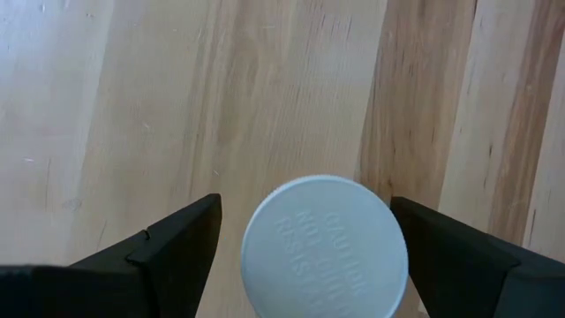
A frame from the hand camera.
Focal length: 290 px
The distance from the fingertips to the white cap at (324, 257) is 1.4 inches.
